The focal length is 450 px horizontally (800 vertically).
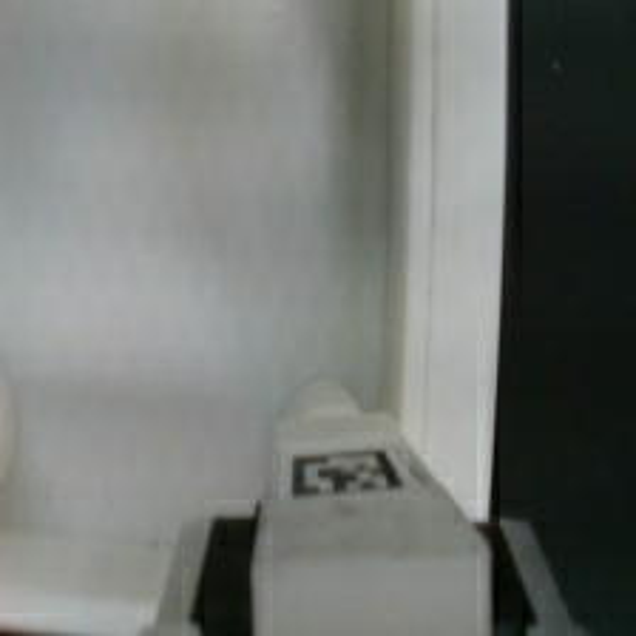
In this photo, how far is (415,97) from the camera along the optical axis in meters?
0.12

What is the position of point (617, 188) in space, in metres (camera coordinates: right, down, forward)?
(0.104, -0.025, 0.159)

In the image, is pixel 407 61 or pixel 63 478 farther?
pixel 63 478

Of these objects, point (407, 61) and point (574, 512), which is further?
point (574, 512)

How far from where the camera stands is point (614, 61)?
0.518 ft

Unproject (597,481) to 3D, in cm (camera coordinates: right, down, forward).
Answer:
(9.9, 3.4, 16.1)

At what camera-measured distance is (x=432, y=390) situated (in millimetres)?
127

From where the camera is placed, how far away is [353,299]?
15.0 centimetres

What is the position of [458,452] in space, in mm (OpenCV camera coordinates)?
(39, 22, 128)

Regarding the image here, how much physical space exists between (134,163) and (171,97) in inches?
0.66

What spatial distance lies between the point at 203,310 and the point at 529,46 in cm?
12.2

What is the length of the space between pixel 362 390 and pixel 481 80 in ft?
0.21

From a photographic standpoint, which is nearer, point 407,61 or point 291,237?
point 407,61

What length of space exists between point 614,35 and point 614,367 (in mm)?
66

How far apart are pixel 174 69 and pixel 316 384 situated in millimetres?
74

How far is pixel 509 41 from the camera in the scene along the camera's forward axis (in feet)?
0.51

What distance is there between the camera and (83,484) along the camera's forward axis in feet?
0.48

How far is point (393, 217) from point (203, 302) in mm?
63

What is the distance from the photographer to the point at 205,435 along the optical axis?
0.15 m

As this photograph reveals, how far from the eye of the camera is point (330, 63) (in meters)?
0.15

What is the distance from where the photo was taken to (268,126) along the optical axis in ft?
0.48
